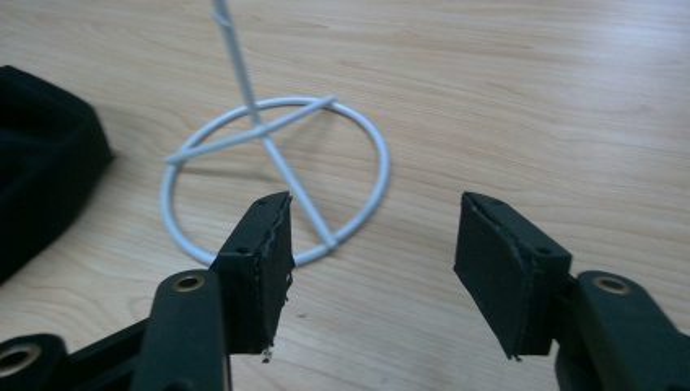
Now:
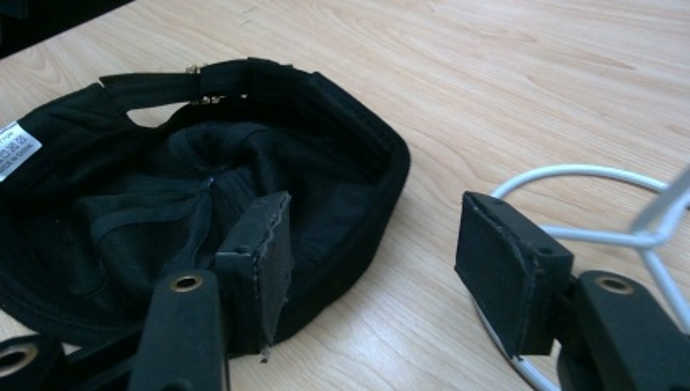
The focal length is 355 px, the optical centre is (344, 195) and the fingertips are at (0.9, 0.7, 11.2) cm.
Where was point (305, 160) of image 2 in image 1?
[16, 144]
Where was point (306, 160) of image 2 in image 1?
[18, 144]
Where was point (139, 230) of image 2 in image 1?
out of view
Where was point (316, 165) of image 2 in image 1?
[31, 147]
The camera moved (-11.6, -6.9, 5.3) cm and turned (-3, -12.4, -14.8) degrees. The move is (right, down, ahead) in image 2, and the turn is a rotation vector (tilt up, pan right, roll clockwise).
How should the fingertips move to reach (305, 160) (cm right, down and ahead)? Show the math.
Match in image 1: (16, 144)
Lens distortion: small
With the camera's turn undone = (16, 144) rotated by (3, 12.4, 14.8) degrees = (154, 71)
Disparity in x = 154 - 305 = -151 px
Pixels from centre = 154 - 344 = -190 px
Depth = (focal length · move right - pixels from centre · move ahead) / disparity = (355 · (-11.6) - (-190) · 5.3) / (-151) = (-4118 - (-1007)) / (-151) = -3111 / (-151) = 20.6 cm
Right of the camera = (x - centre x) · depth / focal length = (305 - 344) · 20.6 / 355 = -2.3 cm
Down from the camera = (y - centre y) · depth / focal length = (160 - 195) · 20.6 / 355 = -2.0 cm
Offset = (right, down, depth) - fingertips = (-2.3, -2.0, 20.6) - (0.9, 0.7, 11.2) = (-3.2, -2.7, 9.4) cm
Would the fingertips close on that exact spot? no
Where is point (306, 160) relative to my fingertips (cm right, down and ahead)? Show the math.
Match in image 1: (18, 144)
Lens distortion: small
With the camera's turn undone = (18, 144) rotated by (3, 12.4, 14.8) degrees = (156, 72)
Disparity in x = 156 - 306 = -150 px
Pixels from centre = 156 - 344 = -188 px
Depth = (focal length · move right - pixels from centre · move ahead) / disparity = (355 · (-11.6) - (-188) · 5.3) / (-150) = (-4118 - (-996.4)) / (-150) = -3121.6 / (-150) = 20.8 cm
Right of the camera = (x - centre x) · depth / focal length = (306 - 344) · 20.8 / 355 = -2.2 cm
Down from the camera = (y - centre y) · depth / focal length = (160 - 195) · 20.8 / 355 = -2.1 cm
Offset = (right, down, depth) - fingertips = (-2.2, -2.1, 20.8) - (0.9, 0.7, 11.2) = (-3.1, -2.8, 9.6) cm
Would the fingertips close on that exact spot? no
